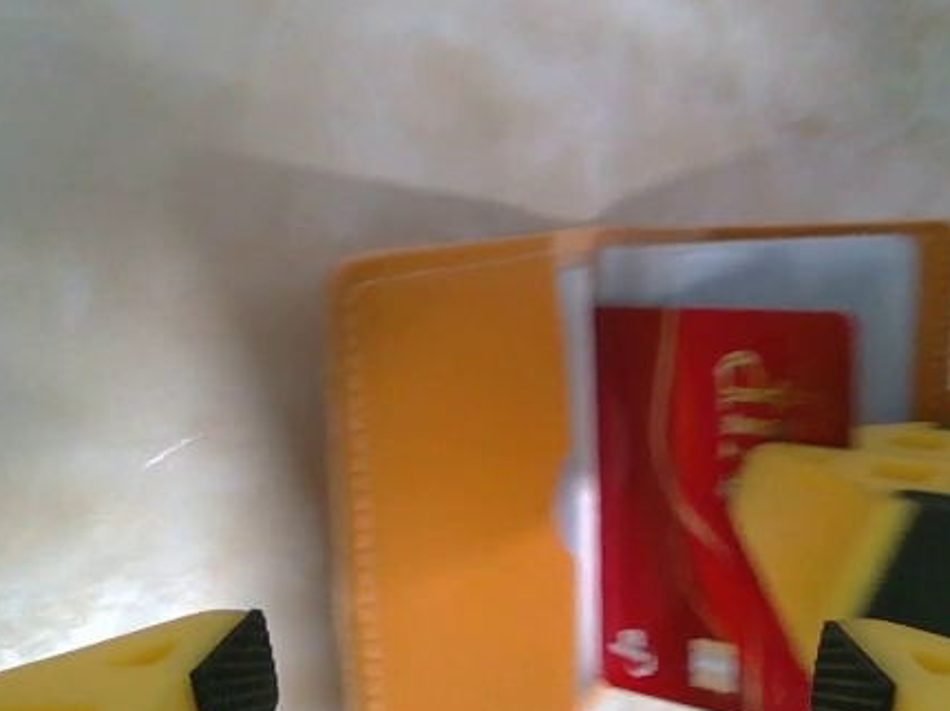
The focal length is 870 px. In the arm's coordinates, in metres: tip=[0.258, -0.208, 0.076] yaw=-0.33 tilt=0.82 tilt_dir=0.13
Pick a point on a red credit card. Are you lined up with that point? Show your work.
Red credit card: pixel (701, 387)
Spot straight below the gripper: (330, 547)
Gap right in the picture ≈ 0.075 m
Gap up in the picture ≈ 0.015 m
Picture right, in the arm's axes = (cos(yaw), sin(yaw)) = (cos(-0.33), sin(-0.33)) = (0.946, -0.324)
Picture up, in the arm's axes = (-sin(yaw), cos(yaw)) = (0.324, 0.946)
Move = gap right * picture right + gap up * picture up = 0.075 * (0.946, -0.324) + 0.015 * (0.324, 0.946) = (0.076, -0.010) m
Target = tip + move = (0.258, -0.208) + (0.076, -0.010) = (0.334, -0.218) m
Length of the move = sqrt(0.076^2 + (-0.010)^2) = 0.077 m
Lined up (within 0.02 m)? 0.077 >= 0.02, so no
